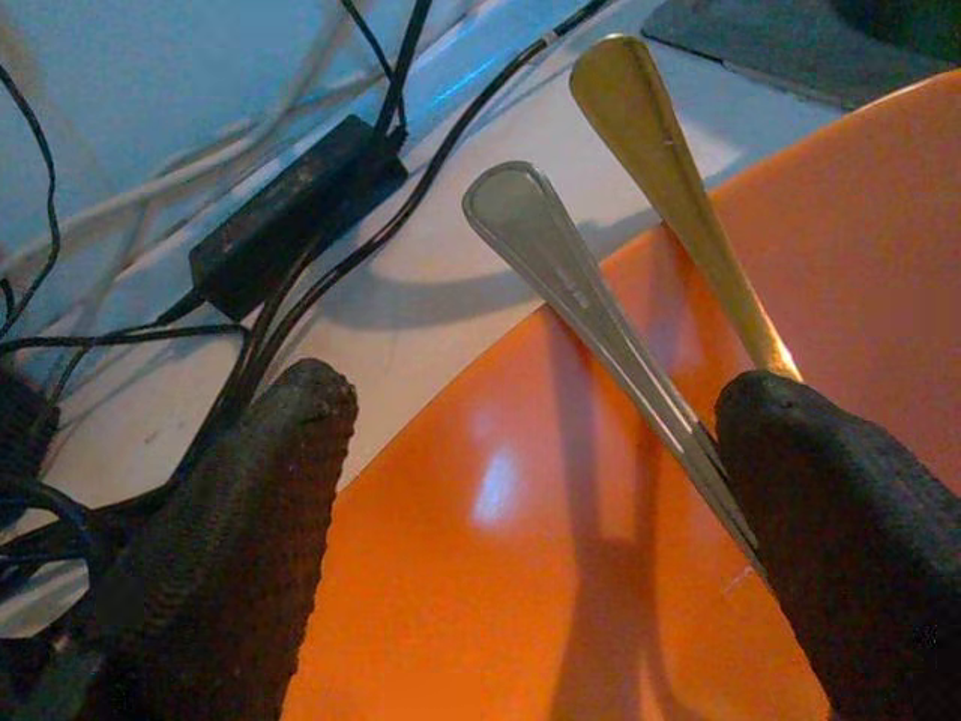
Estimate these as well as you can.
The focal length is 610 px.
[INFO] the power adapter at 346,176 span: 14 centimetres
